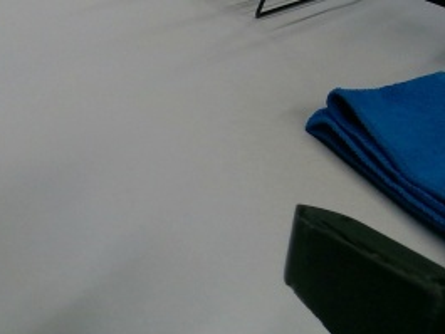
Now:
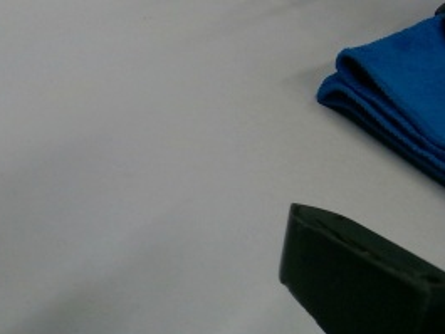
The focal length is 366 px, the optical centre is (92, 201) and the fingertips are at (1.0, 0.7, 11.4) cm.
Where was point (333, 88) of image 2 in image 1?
[321, 120]
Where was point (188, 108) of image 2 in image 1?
[182, 131]
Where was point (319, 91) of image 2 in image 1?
[308, 121]
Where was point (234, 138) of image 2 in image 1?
[225, 159]
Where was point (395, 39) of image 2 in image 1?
[385, 91]
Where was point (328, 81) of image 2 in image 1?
[317, 114]
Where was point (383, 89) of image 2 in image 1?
[366, 126]
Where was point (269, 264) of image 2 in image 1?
[265, 274]
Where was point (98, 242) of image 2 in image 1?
[95, 251]
